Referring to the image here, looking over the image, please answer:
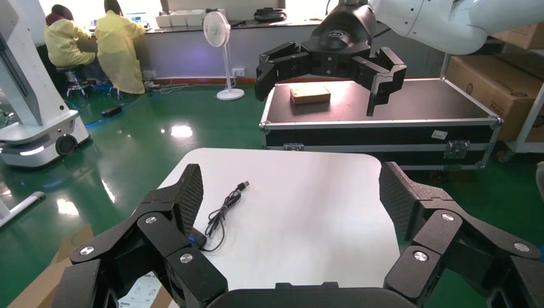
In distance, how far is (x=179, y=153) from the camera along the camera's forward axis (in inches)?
98.10

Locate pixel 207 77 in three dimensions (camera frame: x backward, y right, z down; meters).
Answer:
(-3.875, -0.906, -1.114)

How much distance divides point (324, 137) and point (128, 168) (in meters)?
1.662

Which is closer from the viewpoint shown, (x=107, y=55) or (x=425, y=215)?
(x=425, y=215)

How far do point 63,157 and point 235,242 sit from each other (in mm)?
2650

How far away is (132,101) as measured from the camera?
358.2 centimetres

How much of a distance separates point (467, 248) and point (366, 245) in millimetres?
473

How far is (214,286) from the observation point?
77 mm

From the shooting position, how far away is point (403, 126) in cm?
156.0

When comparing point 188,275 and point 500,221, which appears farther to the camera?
point 500,221

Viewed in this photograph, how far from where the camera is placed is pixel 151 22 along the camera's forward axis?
3779mm

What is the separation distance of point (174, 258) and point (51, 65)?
204.12 inches

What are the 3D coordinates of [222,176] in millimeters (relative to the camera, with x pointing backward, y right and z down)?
(-761, -137, 51)

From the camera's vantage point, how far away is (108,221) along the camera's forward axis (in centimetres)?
181.3

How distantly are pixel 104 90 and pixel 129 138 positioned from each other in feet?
6.071

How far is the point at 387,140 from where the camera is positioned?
162.3 centimetres

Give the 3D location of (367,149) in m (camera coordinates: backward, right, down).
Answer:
(-1.666, 0.568, -0.049)

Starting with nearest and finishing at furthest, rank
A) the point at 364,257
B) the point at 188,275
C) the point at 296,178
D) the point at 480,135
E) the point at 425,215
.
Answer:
the point at 188,275, the point at 425,215, the point at 364,257, the point at 296,178, the point at 480,135

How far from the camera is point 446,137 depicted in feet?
5.152

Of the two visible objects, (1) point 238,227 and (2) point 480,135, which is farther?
(2) point 480,135

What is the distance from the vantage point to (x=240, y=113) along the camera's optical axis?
3.155 m

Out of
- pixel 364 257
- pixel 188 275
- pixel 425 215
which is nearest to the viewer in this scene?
pixel 188 275

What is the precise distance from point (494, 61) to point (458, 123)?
1.563 m
